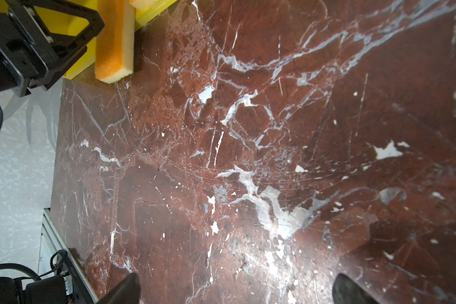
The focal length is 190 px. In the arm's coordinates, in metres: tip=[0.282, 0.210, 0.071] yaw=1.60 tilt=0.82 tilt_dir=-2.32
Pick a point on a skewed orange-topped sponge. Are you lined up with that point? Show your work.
Skewed orange-topped sponge: at (116, 36)
Spot straight below the gripper: (281, 248)
Gap right in the image ~ -0.199 m
Gap up in the image ~ 0.224 m
Image right, in the arm's axes = (cos(yaw), sin(yaw)) = (cos(1.60), sin(1.60)) = (-0.029, 1.000)
Image up, in the arm's axes = (-sin(yaw), cos(yaw)) = (-1.000, -0.029)
Move = gap right * image right + gap up * image up = -0.199 * (-0.029, 1.000) + 0.224 * (-1.000, -0.029) = (-0.218, -0.205) m
Goal = tip + move = (0.282, 0.210) + (-0.218, -0.205) = (0.064, 0.005) m
Length of the move = sqrt((-0.218)**2 + (-0.205)**2) = 0.299 m
Lined up (within 0.02 m)? 0.299 >= 0.02, so no
